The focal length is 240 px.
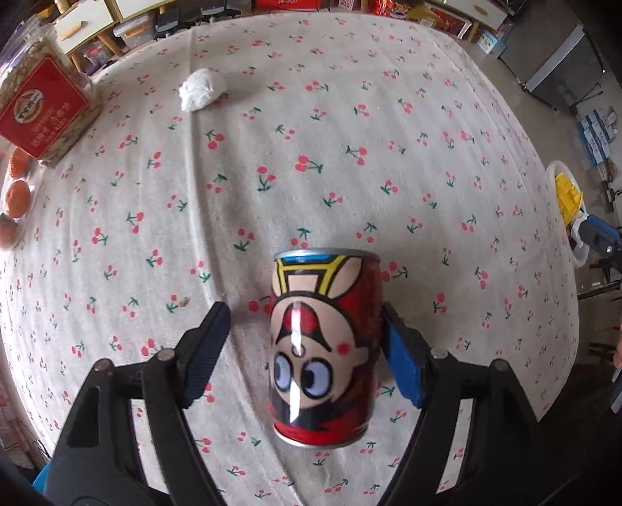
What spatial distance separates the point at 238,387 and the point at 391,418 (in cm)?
10.1

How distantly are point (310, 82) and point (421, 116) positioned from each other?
0.321 ft

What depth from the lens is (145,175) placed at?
0.438 feet

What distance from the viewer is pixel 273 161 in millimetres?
146

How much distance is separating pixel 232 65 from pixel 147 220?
15.0 cm

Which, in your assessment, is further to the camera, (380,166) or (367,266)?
(380,166)

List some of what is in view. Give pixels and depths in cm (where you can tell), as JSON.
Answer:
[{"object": "red label", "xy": [42, 104]}, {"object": "red drink can", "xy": [324, 346], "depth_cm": 8.5}, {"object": "crumpled white tissue", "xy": [202, 90], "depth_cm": 13.1}, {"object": "cherry-print tablecloth", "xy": [350, 175], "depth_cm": 14.8}]

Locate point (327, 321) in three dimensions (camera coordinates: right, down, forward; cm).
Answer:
(1.0, 2.9, 8.7)

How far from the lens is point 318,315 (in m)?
0.087

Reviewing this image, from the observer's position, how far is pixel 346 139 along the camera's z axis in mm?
153

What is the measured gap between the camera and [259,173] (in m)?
0.143

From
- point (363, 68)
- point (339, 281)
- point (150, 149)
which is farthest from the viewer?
point (363, 68)

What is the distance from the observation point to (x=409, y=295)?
0.446 ft

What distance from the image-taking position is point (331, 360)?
0.275 feet

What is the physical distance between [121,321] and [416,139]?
24.8cm

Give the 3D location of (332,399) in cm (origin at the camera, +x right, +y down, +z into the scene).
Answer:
(1.3, 6.2, 8.1)

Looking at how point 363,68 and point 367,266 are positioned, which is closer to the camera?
point 367,266

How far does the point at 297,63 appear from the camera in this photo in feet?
0.541
